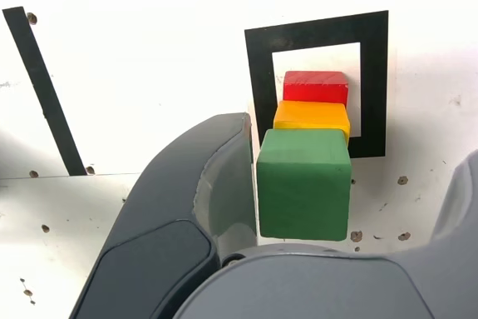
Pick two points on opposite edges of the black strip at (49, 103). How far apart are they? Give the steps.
Actual size ~ 14.7 cm
Endpoints: (12, 9), (78, 174)
Size in the image = sqrt((78 - 12)**2 + (174 - 9)**2) = 178 px
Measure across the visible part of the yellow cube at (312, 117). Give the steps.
Actual size ~ 4.2 cm
Endpoints: (277, 110), (349, 125)
Size in the image = sqrt((349 - 277)**2 + (125 - 110)**2) = 74 px
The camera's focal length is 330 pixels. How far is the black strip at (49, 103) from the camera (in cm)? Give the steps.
Depth = focal length * actual size / size in the image = 330 * 14.7 / 178 = 27.3 cm
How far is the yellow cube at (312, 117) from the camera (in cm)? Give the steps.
Depth = focal length * actual size / size in the image = 330 * 4.2 / 74 = 18.7 cm
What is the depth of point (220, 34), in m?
0.23
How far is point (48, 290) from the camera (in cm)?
38.8
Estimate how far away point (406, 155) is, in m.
0.25
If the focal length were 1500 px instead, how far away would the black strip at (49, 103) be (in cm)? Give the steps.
Depth = focal length * actual size / size in the image = 1500 * 14.7 / 178 = 123.9 cm
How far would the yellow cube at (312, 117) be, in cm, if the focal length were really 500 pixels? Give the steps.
Depth = focal length * actual size / size in the image = 500 * 4.2 / 74 = 28.4 cm
